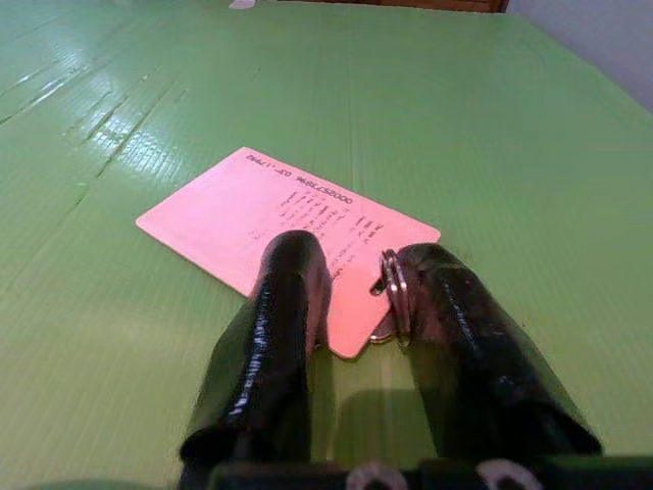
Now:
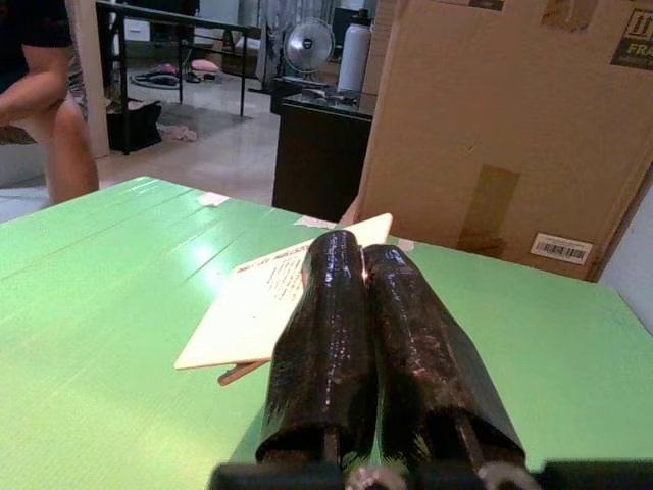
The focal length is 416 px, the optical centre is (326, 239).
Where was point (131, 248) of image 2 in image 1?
out of view
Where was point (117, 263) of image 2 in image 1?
out of view
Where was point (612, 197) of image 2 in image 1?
out of view
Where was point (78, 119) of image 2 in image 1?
out of view
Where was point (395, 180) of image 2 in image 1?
out of view
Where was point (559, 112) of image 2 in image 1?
out of view
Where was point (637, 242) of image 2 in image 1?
out of view
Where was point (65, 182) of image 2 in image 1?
out of view
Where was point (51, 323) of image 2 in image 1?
out of view
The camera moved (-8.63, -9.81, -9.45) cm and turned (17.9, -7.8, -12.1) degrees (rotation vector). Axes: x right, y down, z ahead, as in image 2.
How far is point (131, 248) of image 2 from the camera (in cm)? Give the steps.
Match in image 1: out of view, so can't triangulate
Depth by eye ≈ 39.6 cm
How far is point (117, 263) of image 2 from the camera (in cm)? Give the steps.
Match in image 1: out of view, so can't triangulate
Depth by eye ≈ 36.8 cm
